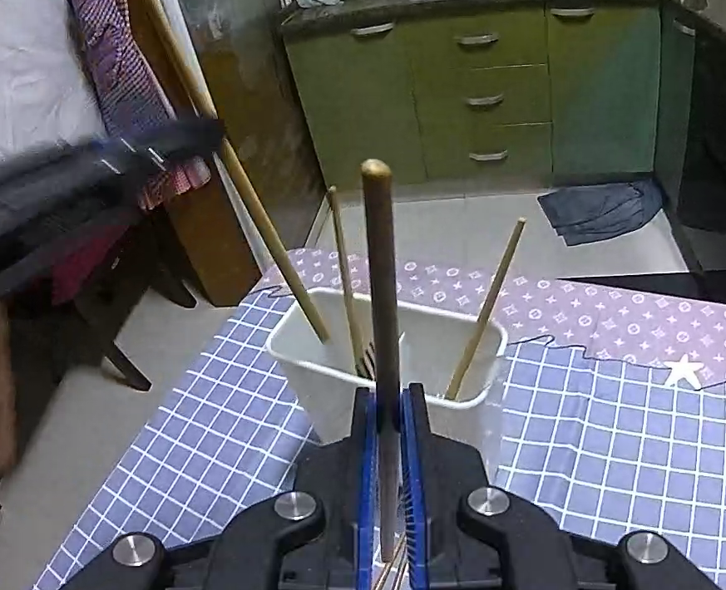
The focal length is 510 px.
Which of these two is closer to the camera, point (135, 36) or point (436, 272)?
point (436, 272)

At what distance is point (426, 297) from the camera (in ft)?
1.834

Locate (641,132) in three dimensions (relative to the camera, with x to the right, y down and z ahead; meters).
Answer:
(1.016, -0.591, 1.608)

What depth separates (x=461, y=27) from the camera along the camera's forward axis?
4.832 feet

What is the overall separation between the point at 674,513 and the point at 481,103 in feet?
5.215

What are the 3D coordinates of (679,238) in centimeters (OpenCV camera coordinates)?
(109.3, -18.9, 152.7)

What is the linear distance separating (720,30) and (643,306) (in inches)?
38.52

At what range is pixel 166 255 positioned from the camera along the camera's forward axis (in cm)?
174.4

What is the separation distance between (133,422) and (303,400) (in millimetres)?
1363

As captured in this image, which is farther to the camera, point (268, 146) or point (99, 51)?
point (268, 146)

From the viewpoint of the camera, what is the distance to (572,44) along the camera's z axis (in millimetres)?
1433

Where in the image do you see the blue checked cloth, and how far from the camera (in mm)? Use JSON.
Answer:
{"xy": [635, 464], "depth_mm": 359}

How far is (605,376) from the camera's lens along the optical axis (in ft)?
1.408

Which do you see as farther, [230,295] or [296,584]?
[230,295]

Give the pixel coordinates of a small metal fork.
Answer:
[364, 356]

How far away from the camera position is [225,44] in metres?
1.313

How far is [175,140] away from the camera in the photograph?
18.1 cm

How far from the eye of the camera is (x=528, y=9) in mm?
1385

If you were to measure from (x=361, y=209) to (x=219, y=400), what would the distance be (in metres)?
1.638
